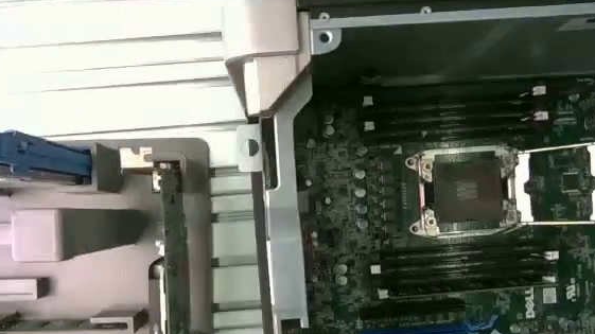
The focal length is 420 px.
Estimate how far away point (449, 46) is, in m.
0.257
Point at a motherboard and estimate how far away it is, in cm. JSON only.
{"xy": [467, 215], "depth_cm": 35.4}
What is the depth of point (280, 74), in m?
0.204
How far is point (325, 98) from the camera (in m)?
0.351
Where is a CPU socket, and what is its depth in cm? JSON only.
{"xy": [467, 183], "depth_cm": 35.4}
